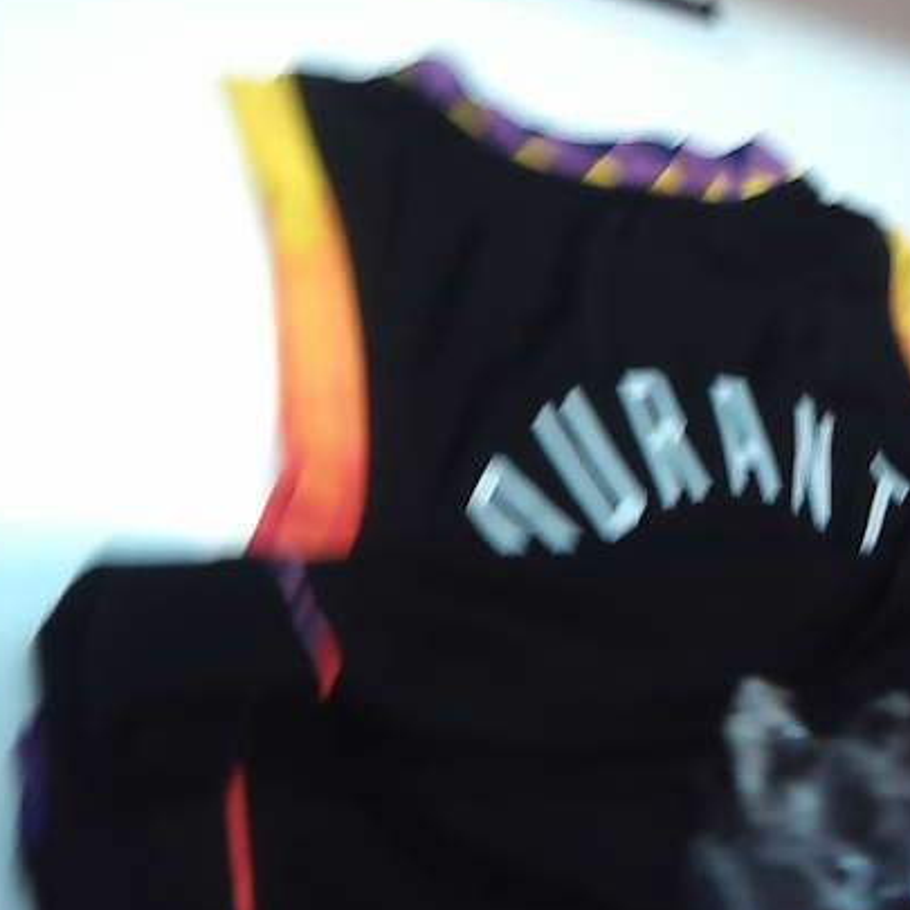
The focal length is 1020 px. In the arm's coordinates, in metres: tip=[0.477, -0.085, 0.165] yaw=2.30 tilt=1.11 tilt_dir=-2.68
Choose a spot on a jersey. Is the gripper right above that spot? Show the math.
Jersey: at (580, 533)
Spot straight below the gripper: (50, 905)
Offset right in the picture ≈ 0.127 m
Offset up in the picture ≈ 0.102 m
Picture right, in the arm's axes = (cos(yaw), sin(yaw)) = (cos(2.30), sin(2.30)) = (-0.666, 0.746)
Picture up, in the arm's axes = (-sin(yaw), cos(yaw)) = (-0.746, -0.666)
Move = offset right * picture right + offset up * picture up = 0.127 * (-0.666, 0.746) + 0.102 * (-0.746, -0.666) = (-0.161, 0.027) m
Goal = tip + move = (0.477, -0.085) + (-0.161, 0.027) = (0.316, -0.058) m
Distance to move = sqrt((-0.161)^2 + 0.027^2) = 0.163 m
Lined up (within 0.02 m)? 0.163 >= 0.02, so no
